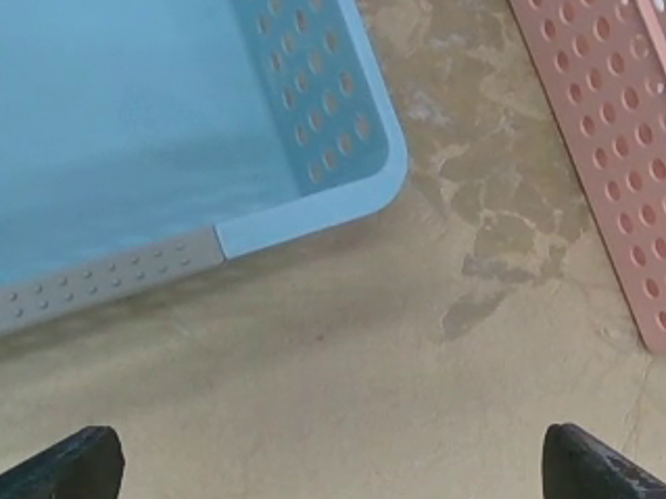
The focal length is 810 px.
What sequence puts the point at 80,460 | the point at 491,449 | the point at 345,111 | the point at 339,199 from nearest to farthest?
the point at 80,460 < the point at 339,199 < the point at 345,111 < the point at 491,449

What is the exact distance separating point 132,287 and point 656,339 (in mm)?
235

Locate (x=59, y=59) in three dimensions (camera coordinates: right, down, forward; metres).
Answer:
(-0.100, -0.069, 0.309)

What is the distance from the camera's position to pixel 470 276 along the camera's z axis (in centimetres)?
34.0

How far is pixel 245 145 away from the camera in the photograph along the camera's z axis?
0.321 m

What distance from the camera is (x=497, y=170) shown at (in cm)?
35.5

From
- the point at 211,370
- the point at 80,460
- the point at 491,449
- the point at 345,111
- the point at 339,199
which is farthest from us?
the point at 491,449

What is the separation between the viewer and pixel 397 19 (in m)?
0.355

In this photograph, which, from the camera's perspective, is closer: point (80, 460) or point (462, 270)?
point (80, 460)

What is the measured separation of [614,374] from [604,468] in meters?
0.254

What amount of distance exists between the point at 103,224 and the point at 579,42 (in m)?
0.203

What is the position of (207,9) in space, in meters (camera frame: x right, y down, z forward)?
(-0.049, -0.094, 0.329)

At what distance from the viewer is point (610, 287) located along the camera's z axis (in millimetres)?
360

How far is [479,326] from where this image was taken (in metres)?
0.337

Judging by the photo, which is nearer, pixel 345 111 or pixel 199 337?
pixel 345 111

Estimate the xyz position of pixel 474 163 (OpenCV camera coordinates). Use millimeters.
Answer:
(62, -37, 352)

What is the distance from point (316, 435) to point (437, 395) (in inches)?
2.09

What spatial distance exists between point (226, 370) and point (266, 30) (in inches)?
5.05

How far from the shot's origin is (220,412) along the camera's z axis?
300 mm

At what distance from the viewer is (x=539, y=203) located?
357 mm

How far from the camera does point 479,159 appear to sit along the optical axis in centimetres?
35.3

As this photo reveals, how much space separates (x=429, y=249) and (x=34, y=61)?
167 millimetres

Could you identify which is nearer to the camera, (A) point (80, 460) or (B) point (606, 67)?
(A) point (80, 460)
